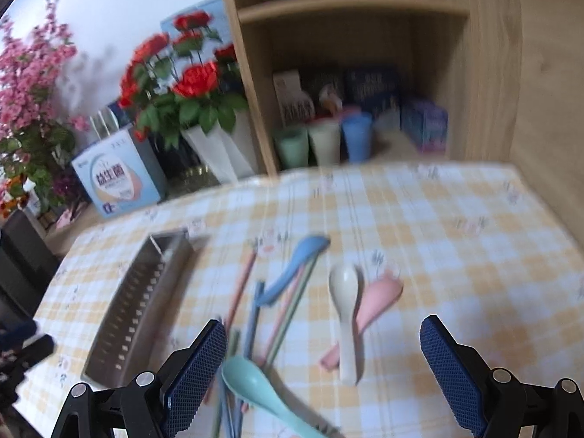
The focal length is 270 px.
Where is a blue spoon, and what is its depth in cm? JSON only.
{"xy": [312, 245], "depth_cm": 36.8}
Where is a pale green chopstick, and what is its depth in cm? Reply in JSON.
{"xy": [233, 343], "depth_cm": 29.3}
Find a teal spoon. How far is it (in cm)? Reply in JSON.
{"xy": [242, 376], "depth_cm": 24.3}
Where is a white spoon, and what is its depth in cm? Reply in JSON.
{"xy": [343, 283], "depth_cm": 32.3}
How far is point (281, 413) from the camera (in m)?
0.212
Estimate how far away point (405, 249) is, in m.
0.362
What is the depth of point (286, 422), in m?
0.205
